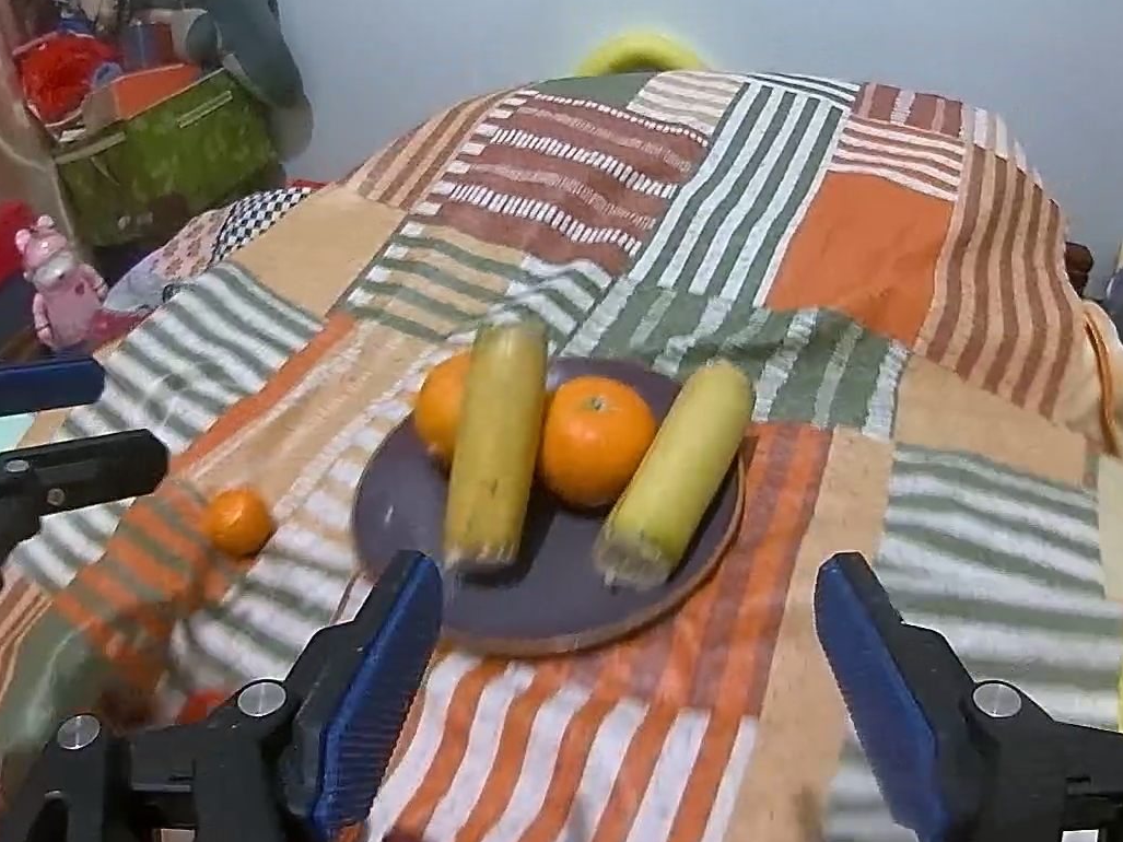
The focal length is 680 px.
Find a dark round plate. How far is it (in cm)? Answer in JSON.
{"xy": [549, 604], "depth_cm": 28.3}
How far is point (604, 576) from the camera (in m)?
0.294
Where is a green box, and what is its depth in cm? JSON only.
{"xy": [191, 150], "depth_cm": 124.1}
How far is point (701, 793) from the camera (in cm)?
20.7
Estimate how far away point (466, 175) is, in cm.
54.3
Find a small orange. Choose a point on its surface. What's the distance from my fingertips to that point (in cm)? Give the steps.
Where the fingertips would meet: pixel (629, 585), depth: about 12.9 cm
Small orange: pixel (598, 431), depth: about 30.8 cm
Ahead = object depth - fingertip depth = 30.8 - 12.9 = 17.9 cm
Right of the fingertips: about -1.3 cm
Down from the fingertips: about -2.2 cm
Distance = sqrt(ahead^2 + right^2 + down^2) = sqrt(17.9^2 + (-1.3)^2 + (-2.2)^2) = 18.1 cm
